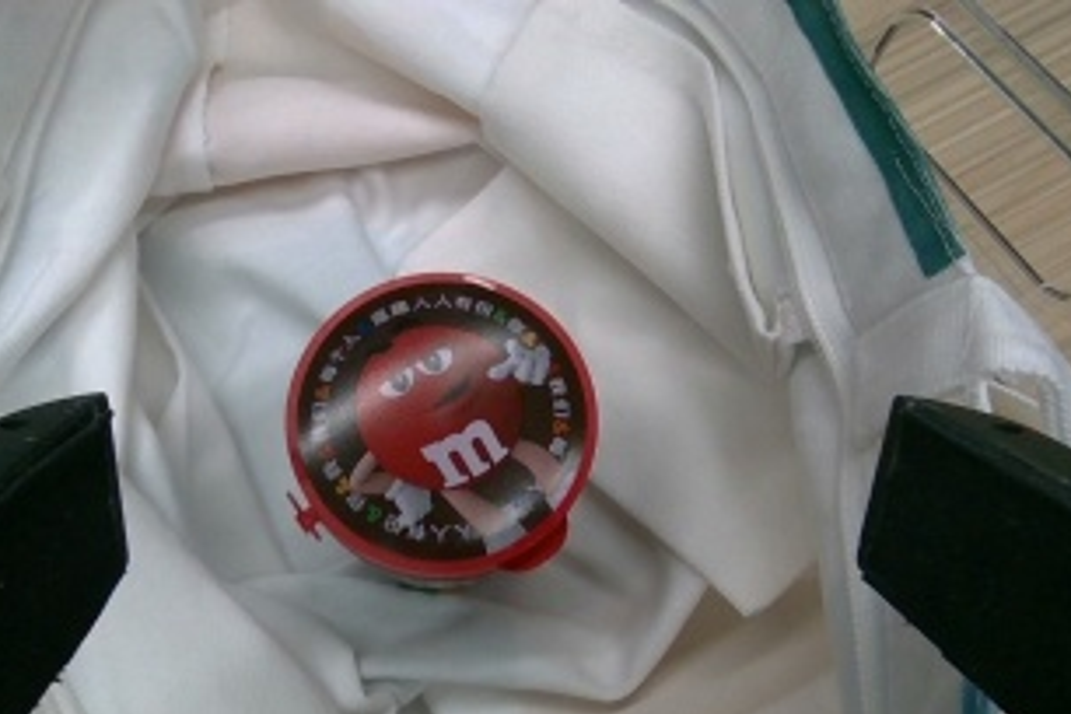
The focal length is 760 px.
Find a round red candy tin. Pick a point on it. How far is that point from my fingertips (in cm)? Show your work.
Where the fingertips would meet: at (505, 433), depth ≈ 11.2 cm
Round red candy tin: at (439, 393), depth ≈ 15.5 cm
Forward = object depth - fingertip depth = 15.5 - 11.2 = 4.3 cm
Right of the fingertips ≈ -1.0 cm
Down from the fingertips ≈ -0.7 cm
Straight-line distance = √(forward² + right² + down²) = √(4.3² + (-1.0)² + (-0.7)²) = 4.5 cm
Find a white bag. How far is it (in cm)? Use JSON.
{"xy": [166, 169], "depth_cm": 23.6}
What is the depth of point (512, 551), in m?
0.149
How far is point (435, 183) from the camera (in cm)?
25.6
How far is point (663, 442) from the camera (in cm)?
21.2
